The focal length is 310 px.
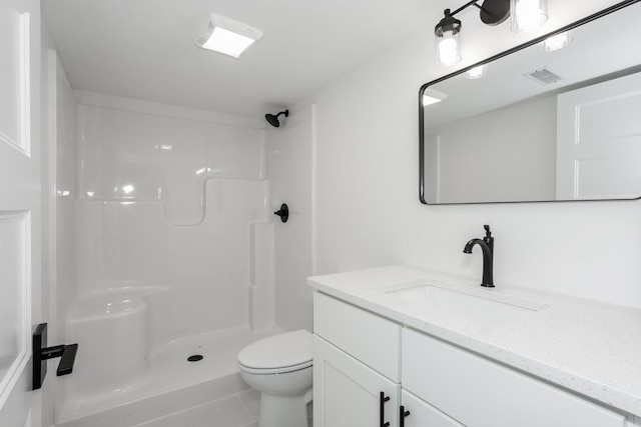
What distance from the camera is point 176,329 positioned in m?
2.59

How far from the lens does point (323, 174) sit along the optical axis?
221 centimetres

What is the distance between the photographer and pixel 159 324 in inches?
99.0

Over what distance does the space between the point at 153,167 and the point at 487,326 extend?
262 cm

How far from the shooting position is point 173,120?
103 inches

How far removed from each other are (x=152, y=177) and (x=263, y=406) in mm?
1941

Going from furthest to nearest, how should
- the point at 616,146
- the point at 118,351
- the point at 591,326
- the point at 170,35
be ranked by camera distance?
1. the point at 118,351
2. the point at 170,35
3. the point at 616,146
4. the point at 591,326

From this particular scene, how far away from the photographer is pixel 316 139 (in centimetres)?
228

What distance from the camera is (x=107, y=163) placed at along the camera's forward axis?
7.84 ft

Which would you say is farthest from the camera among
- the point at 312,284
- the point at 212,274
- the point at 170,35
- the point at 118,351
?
the point at 212,274

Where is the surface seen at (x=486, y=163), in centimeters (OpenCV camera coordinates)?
(68, -20, 126)

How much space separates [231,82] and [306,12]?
0.93 meters

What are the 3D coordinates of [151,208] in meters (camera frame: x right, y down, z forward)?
(-1.39, -0.04, 2.54)

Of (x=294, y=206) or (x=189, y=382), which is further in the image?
(x=294, y=206)

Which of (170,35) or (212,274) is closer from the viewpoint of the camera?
(170,35)

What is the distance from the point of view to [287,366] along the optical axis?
5.18ft

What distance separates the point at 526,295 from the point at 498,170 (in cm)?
48

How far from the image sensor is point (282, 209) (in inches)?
106

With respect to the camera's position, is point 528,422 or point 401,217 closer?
point 528,422

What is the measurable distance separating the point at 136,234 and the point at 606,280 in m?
2.80

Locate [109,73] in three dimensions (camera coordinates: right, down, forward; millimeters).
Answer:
(-1354, -901, 1982)

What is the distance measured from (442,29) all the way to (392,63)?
1.50ft

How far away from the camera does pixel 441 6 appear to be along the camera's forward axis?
131 cm
